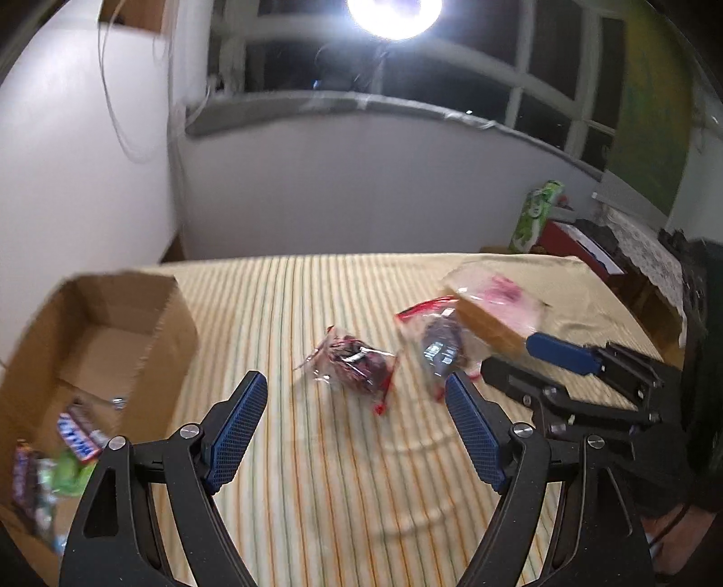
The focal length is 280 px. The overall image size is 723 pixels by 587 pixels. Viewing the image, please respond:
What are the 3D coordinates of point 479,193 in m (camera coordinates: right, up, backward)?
(0.385, 0.333, -0.765)

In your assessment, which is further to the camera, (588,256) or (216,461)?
(588,256)

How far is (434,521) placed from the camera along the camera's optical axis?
12.3cm

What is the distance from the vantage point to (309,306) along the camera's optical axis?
10.00 inches

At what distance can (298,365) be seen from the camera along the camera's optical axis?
206mm

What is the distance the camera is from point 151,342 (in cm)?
12.9

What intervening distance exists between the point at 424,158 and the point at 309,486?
0.75 metres

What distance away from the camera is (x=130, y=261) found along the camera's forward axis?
15.13 inches

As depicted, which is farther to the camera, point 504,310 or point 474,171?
point 474,171

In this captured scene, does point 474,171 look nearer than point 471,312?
No

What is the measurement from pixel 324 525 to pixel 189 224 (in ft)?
2.49

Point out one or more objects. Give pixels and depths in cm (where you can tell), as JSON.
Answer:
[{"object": "small red-edged dark snack packet", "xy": [355, 359], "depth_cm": 18.3}, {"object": "green package", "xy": [536, 212], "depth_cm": 78.0}, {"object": "striped bed cover", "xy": [326, 474], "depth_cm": 14.5}, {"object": "cardboard box", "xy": [109, 334]}, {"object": "red cabinet", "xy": [570, 244], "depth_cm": 66.4}]

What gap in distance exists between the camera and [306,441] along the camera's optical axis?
161 millimetres

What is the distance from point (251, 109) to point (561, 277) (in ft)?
2.31

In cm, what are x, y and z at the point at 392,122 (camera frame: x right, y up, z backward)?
(8.8, 44.0, -58.2)

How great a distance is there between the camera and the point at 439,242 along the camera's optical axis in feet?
2.84

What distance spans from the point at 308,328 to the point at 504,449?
192 millimetres

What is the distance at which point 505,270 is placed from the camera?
341mm
